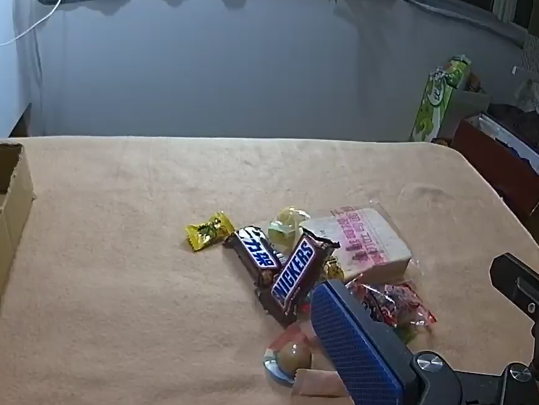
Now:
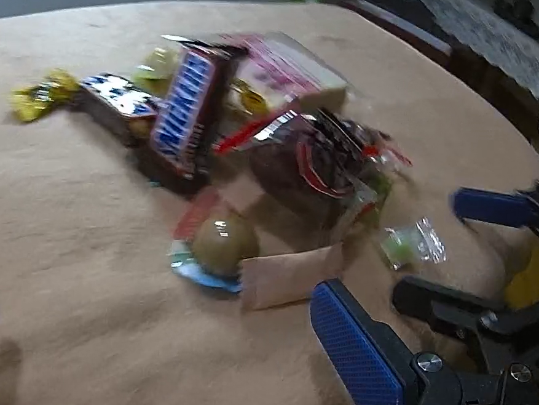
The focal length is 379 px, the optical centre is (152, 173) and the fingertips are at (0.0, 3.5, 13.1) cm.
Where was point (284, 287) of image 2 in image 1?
[318, 386]
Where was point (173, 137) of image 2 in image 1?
[283, 291]
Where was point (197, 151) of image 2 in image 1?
[294, 302]
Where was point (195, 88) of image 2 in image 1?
[301, 264]
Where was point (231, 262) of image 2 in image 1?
[293, 368]
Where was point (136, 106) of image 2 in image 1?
[267, 258]
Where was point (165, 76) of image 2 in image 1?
[289, 232]
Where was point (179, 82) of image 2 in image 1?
[293, 257]
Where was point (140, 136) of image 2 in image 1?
[265, 282]
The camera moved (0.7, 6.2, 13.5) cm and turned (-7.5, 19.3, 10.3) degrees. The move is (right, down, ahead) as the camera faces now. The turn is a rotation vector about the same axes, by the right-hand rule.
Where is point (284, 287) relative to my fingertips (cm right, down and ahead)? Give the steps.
Same point in image 1: (318, 386)
Lens distortion: too large to triangulate
Estimated depth ≈ 14.3 cm
Right of the camera ≈ 5.4 cm
Down from the camera ≈ 4.6 cm
From the fingertips = (right, down, depth) - fingertips = (5.4, 4.6, 14.3) - (0.0, 3.5, 13.1) = (5.4, 1.1, 1.2) cm
Would closing now pinch that exact spot? no
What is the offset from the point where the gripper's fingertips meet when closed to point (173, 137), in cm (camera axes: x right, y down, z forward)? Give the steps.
Same point in image 1: (283, 291)
Lens distortion: too large to triangulate
Estimated depth ≈ 17.8 cm
Right of the camera = (x - centre x) · depth / focal length = (173 - 152) · 17.8 / 379 = 1.0 cm
Down from the camera = (y - centre y) · depth / focal length = (137 - 173) · 17.8 / 379 = -1.7 cm
From the fingertips = (right, down, depth) - fingertips = (1.0, -1.7, 17.8) - (0.0, 3.5, 13.1) = (1.0, -5.2, 4.7) cm
Would closing now pinch that exact spot? no
